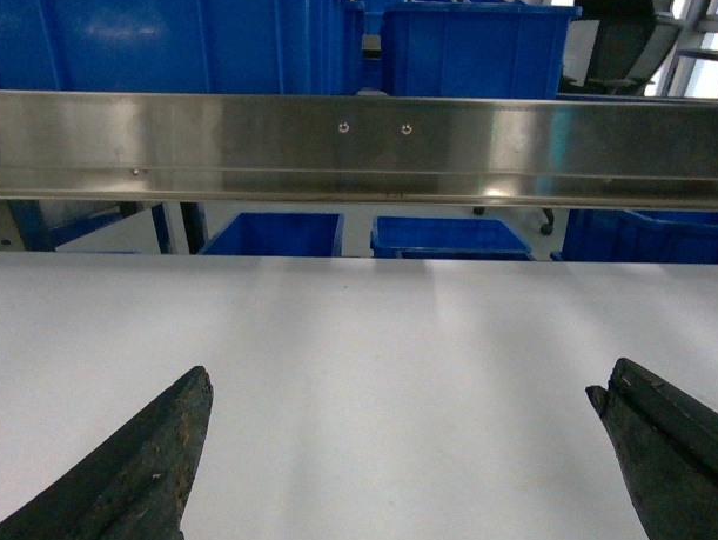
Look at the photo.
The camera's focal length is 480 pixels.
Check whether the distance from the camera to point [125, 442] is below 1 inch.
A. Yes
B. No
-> B
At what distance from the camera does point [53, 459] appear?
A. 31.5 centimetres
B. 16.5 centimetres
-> A
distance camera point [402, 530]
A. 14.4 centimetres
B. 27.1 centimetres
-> B
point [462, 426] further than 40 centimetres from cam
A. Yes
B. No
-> B
